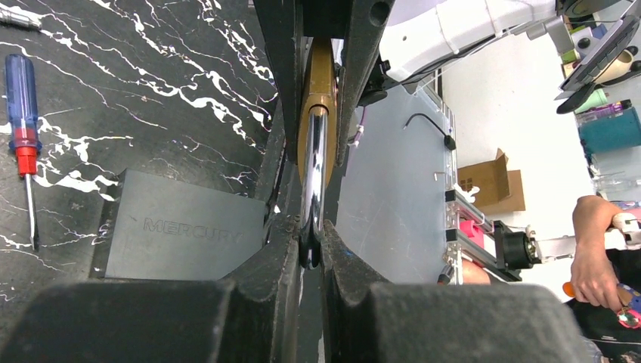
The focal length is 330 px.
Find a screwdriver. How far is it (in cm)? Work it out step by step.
Pixel: (25, 145)
Edges: (18, 54), (32, 248)
Size in the image = sqrt((32 - 18)^2 + (248 - 54)^2) = 195 px
True size ≈ 16.1 cm
Distance = focal length * true size / size in the image = 330 * 16.1 / 195 = 27.2 cm
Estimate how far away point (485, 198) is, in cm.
208.4
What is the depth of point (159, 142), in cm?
35.5
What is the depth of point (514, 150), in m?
2.279
